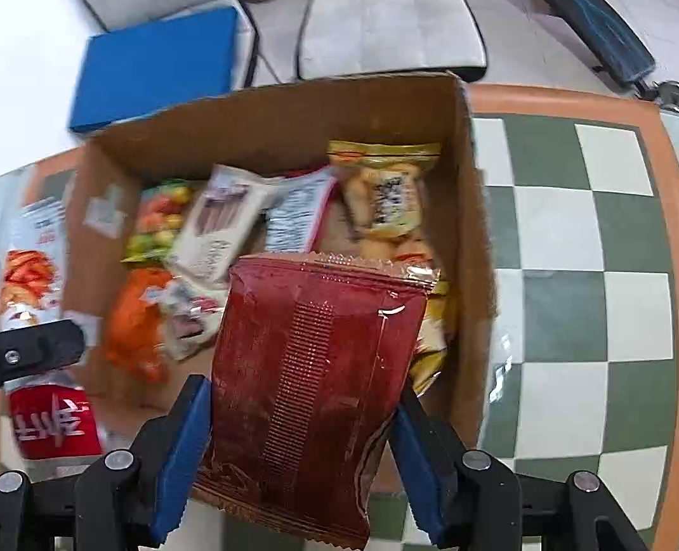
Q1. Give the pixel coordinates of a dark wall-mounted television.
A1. This photo doesn't show any dark wall-mounted television.

Q2. I'm trying to tell which is farther from the camera, the point at 224,486 or the point at 14,191.
A2. The point at 14,191 is deeper.

Q3. Where in the image do you see a dark red packet, and how far from the camera (in millimeters)?
A3. 312,386, 108 mm

